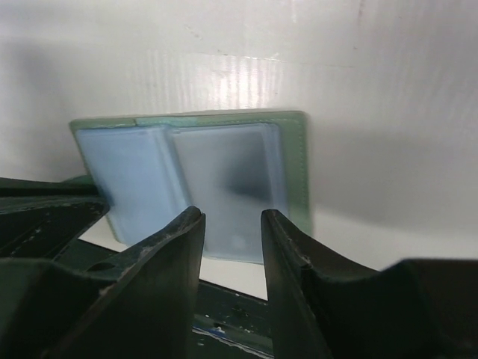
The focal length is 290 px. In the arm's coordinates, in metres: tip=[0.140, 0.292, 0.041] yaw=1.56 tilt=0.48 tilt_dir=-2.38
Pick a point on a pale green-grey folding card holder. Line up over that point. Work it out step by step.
Pale green-grey folding card holder: at (233, 164)
Going straight down, the gripper lands at: (247, 189)
Error right in the image ≈ -0.009 m
Error up in the image ≈ 0.014 m
Image right, in the arm's axes = (cos(yaw), sin(yaw)) = (cos(1.56), sin(1.56)) = (0.011, 1.000)
Image up, in the arm's axes = (-sin(yaw), cos(yaw)) = (-1.000, 0.011)
Move = error right × image right + error up × image up = -0.009 × (0.011, 1.000) + 0.014 × (-1.000, 0.011) = (-0.014, -0.009) m
Goal = tip + move = (0.140, 0.292) + (-0.014, -0.009) = (0.126, 0.283) m
Distance to move = √((-0.014)² + (-0.009)²) = 0.017 m
Lined up before moving (within 0.02 m)? 0.017 < 0.02, so yes
